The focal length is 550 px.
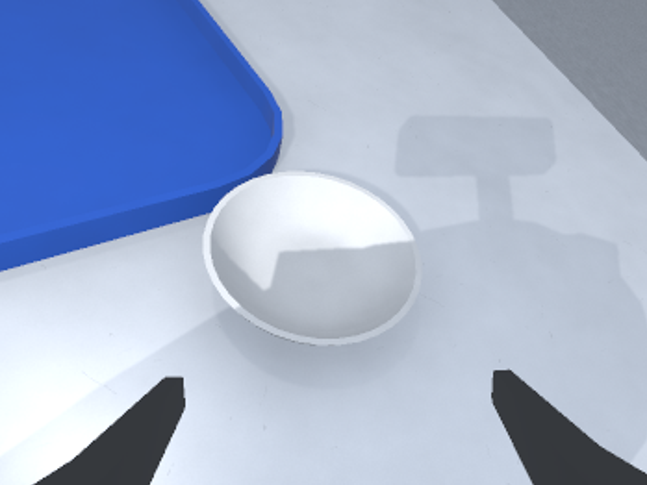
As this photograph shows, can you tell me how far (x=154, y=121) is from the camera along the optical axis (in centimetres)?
31.6

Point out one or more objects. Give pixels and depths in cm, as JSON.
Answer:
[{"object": "bowl", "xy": [312, 258], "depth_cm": 27.4}]

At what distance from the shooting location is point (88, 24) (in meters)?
0.361

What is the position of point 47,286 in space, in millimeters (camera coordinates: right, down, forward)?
(-116, 19, 241)

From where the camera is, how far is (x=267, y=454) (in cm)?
21.2

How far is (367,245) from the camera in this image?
0.918 feet

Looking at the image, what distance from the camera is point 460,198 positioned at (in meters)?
0.331

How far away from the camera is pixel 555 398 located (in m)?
0.252

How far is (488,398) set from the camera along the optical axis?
246 millimetres

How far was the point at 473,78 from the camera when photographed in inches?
16.72

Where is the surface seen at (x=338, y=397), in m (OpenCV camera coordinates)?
(0.007, 0.066, 0.233)
